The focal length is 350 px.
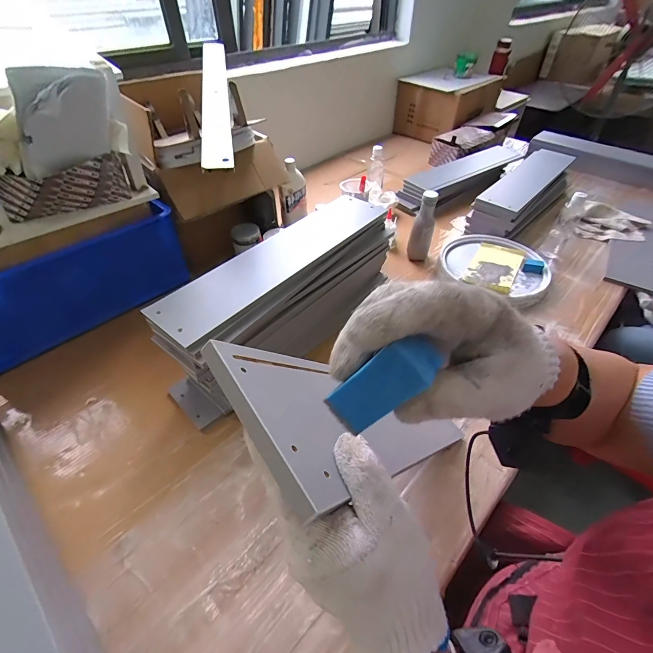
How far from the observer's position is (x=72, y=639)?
0.420 m

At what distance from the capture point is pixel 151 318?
0.588m

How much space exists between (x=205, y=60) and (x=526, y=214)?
121.6 centimetres

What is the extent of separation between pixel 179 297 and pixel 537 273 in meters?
0.968

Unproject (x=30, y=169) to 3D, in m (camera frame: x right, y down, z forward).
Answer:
(-0.544, -0.288, 0.646)

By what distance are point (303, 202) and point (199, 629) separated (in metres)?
1.057

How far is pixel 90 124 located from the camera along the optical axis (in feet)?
2.160

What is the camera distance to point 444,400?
0.563 ft

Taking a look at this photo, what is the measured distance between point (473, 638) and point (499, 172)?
1.732 metres

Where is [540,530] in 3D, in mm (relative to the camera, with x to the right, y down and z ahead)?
(351, 335, 578)

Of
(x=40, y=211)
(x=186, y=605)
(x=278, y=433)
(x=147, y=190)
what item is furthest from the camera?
(x=147, y=190)

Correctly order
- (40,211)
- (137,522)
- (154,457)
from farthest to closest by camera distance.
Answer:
(40,211) → (154,457) → (137,522)

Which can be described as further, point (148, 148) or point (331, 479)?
point (148, 148)

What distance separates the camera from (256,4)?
6.840 ft

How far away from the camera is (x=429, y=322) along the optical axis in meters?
0.156

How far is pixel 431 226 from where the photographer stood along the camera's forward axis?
1046mm

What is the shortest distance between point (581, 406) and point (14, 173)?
932 mm

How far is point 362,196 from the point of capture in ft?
3.352

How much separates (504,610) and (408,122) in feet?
7.236

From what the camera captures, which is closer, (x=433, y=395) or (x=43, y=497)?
(x=433, y=395)

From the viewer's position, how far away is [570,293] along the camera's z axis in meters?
1.001

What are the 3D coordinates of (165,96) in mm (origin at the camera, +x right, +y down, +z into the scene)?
(-462, -658, 1007)
